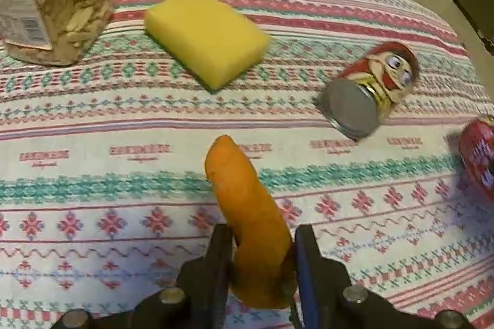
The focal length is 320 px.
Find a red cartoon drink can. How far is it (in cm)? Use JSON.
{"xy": [364, 94], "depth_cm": 20.7}
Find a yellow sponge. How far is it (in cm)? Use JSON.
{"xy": [211, 37], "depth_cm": 21.9}
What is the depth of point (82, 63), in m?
0.218
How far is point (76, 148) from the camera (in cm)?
18.8
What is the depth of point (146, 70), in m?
0.225
